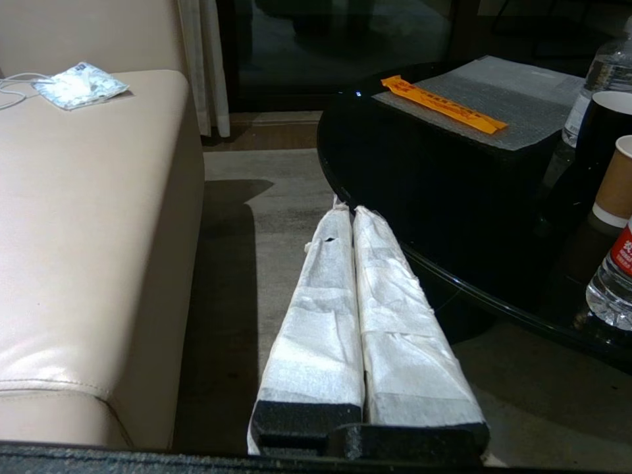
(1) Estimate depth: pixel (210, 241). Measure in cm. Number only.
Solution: 116.2
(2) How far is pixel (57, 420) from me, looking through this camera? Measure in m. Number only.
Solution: 0.337
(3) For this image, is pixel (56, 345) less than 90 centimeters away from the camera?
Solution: Yes.
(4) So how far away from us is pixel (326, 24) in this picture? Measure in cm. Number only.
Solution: 161.1
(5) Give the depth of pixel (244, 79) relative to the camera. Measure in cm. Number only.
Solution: 171.3
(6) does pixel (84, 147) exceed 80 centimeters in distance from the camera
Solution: No.
